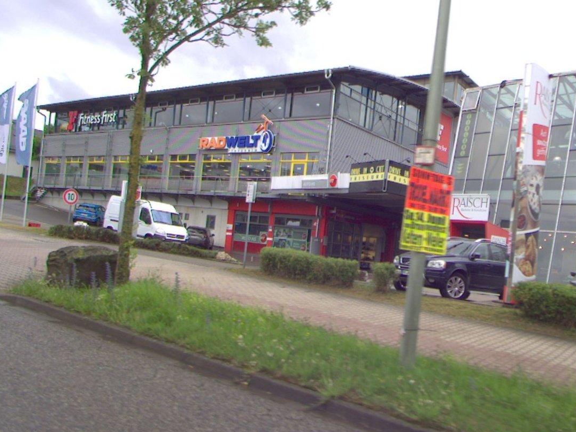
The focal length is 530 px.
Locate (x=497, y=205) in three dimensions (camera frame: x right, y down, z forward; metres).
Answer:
(10.57, -0.57, 25.42)

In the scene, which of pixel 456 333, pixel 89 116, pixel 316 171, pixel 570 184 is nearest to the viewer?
pixel 456 333

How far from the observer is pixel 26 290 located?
904 cm

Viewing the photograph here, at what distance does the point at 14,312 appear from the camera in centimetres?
801

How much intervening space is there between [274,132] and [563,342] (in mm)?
30301

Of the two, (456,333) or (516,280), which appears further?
(516,280)

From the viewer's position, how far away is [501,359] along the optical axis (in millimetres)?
7050

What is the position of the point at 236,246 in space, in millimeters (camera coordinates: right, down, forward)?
(-3587, 2132, 39266)

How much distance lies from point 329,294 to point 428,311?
2.41m

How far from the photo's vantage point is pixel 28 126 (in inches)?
1121

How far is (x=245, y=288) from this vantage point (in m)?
12.1

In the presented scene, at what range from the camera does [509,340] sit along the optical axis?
8.42m

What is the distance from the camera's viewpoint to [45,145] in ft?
195

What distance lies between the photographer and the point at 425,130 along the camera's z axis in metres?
5.72

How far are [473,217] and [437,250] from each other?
19523mm

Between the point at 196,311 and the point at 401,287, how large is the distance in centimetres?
770

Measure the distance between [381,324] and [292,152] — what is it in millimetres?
27725

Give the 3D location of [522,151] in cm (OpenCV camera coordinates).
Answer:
(539, -145, 1159)

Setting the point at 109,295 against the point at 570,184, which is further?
the point at 570,184

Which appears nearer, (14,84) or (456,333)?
(456,333)

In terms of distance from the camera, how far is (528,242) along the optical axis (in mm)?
11553

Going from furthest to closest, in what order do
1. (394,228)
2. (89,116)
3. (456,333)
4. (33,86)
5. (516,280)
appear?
(89,116) > (394,228) > (33,86) > (516,280) > (456,333)

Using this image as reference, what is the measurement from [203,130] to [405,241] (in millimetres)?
38664
